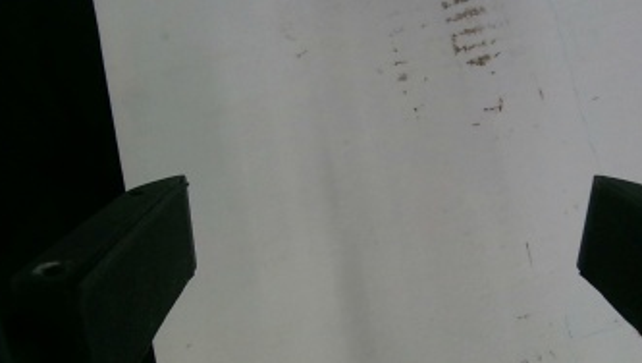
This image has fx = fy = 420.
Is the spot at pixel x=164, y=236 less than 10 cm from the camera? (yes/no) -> yes
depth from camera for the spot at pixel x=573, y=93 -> 27.2 cm
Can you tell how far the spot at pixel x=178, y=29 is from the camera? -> 27.2 cm
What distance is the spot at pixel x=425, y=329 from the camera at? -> 25.8 cm
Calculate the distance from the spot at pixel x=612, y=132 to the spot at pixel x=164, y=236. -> 29.8 cm
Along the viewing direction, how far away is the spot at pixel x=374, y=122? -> 26.9 cm
